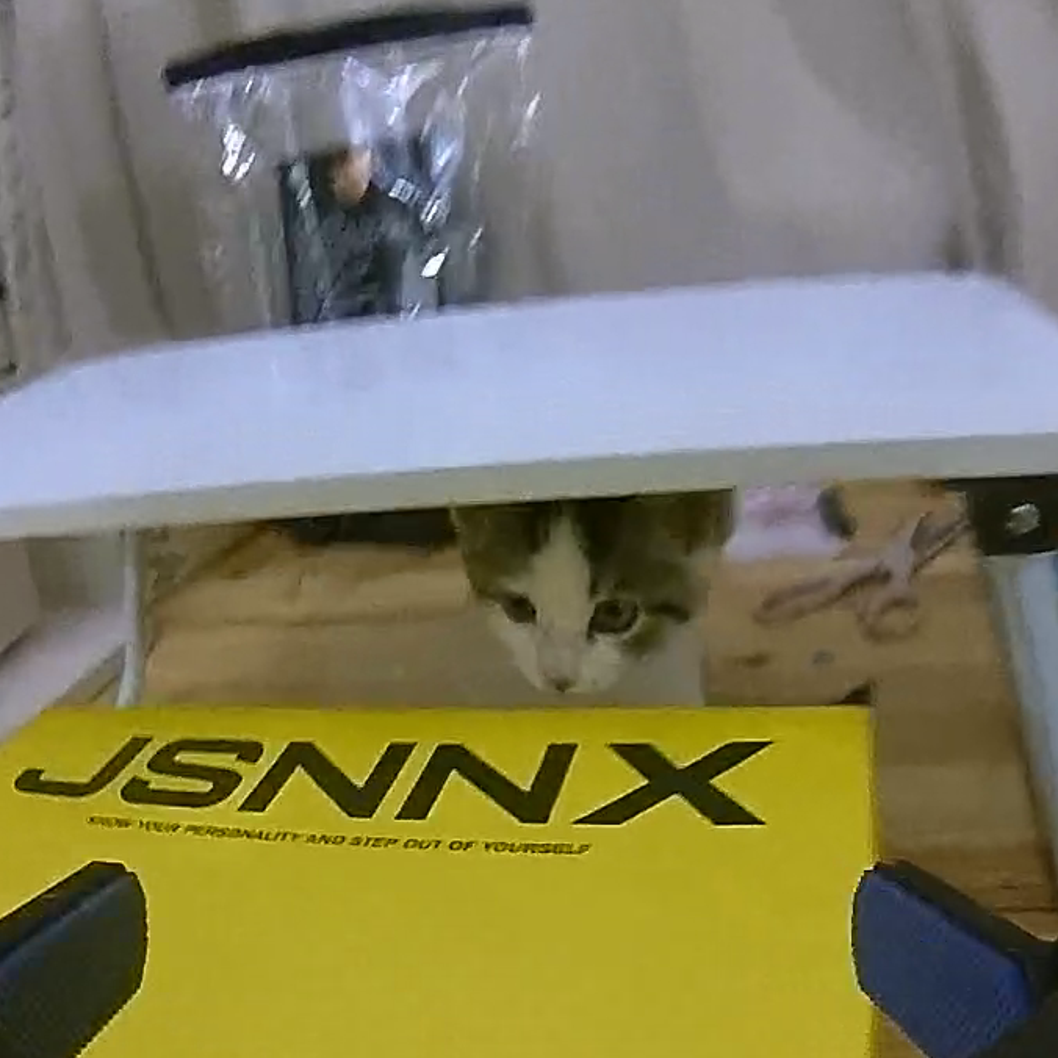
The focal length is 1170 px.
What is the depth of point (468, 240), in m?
0.85
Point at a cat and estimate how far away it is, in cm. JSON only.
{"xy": [593, 589], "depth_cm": 33.6}
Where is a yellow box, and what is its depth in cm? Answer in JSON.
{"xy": [437, 949], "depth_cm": 25.4}
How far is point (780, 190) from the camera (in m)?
0.82
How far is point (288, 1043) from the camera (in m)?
0.23
